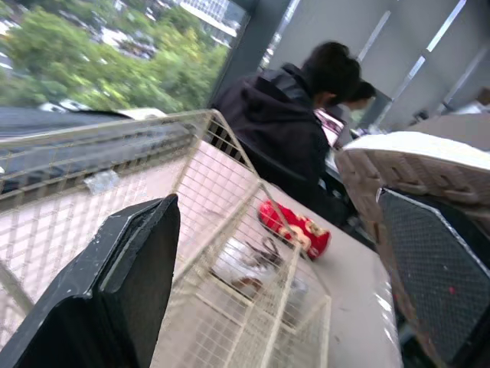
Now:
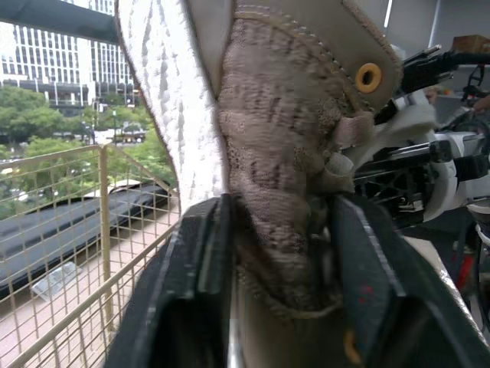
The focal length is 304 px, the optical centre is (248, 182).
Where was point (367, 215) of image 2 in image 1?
on the gripper
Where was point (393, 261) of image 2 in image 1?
on the gripper
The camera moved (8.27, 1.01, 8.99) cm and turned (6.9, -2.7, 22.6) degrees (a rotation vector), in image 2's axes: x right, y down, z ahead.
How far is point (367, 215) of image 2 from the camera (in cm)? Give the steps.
Same point in image 1: it moves with the camera, so can't triangulate
Depth ≈ 7.4 cm
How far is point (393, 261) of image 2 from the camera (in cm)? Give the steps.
Same point in image 1: it moves with the camera, so can't triangulate
Depth ≈ 6.2 cm
